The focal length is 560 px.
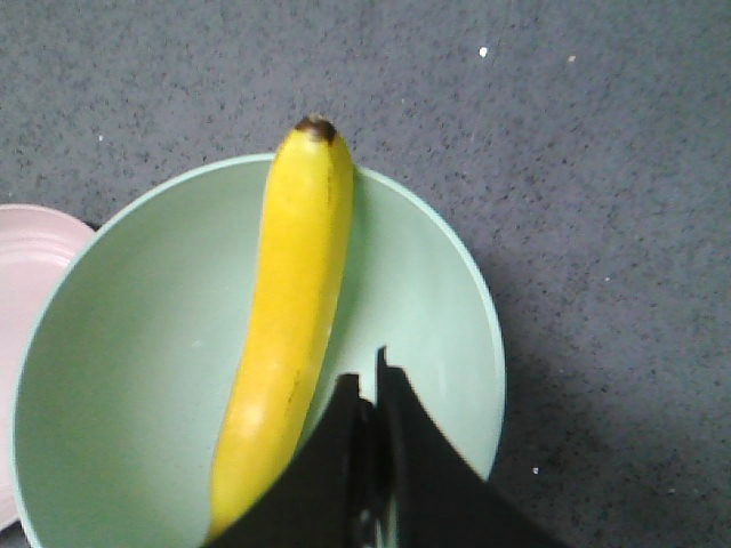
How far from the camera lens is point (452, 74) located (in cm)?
39.4

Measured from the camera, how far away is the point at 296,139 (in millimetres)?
230

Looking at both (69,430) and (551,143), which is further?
(551,143)

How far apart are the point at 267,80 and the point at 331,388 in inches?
9.24

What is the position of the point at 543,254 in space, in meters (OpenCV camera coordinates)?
(0.106, -0.004, 0.330)

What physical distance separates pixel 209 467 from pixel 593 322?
8.50 inches

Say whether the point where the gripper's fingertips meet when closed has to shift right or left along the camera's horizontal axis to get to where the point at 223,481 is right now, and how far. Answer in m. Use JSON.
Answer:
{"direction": "left", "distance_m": 0.064}

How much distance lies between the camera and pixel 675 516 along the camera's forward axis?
0.266 m

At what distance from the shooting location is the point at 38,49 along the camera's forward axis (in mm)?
454

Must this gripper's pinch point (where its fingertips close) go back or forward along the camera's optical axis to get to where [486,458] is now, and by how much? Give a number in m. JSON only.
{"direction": "forward", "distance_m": 0.081}

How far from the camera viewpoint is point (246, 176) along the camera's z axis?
264 mm

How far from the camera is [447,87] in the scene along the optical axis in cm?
39.0

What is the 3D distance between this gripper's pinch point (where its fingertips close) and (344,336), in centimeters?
19.6

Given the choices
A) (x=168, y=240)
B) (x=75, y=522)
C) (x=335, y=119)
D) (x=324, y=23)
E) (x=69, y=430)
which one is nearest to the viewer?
(x=75, y=522)

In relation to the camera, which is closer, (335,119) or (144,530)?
(144,530)

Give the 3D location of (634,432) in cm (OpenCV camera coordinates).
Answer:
(13.6, 8.6, 28.4)

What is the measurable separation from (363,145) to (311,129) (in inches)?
6.13

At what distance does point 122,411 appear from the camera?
0.274 meters

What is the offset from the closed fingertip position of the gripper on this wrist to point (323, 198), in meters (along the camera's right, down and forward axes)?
(-0.019, -0.058, 0.115)

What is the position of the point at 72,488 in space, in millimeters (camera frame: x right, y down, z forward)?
(-119, 94, 234)

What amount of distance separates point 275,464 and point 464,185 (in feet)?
0.659

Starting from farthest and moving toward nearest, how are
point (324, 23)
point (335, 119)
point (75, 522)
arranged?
point (324, 23) > point (335, 119) > point (75, 522)

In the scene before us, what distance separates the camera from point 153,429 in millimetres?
283

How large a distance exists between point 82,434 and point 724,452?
302 mm

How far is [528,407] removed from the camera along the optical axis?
0.969 feet

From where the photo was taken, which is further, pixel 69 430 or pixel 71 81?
pixel 71 81

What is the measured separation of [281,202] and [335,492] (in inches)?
6.85
